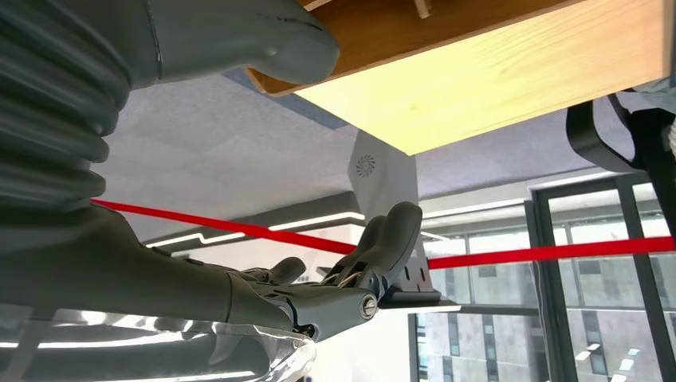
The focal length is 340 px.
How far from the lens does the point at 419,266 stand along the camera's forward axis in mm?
1288

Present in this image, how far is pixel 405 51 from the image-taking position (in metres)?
0.166

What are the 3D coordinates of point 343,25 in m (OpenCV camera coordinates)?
(0.004, -0.094, 0.189)

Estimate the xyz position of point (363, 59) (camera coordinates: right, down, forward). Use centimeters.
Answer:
(1.4, -7.0, 17.7)

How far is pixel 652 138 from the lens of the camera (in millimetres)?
883

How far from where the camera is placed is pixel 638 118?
2.994ft

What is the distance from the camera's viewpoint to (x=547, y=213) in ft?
10.515

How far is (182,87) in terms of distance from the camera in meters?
1.785

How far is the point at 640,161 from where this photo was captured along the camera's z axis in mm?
888

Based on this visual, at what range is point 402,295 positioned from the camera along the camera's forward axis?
3.706 ft

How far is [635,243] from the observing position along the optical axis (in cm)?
111.2
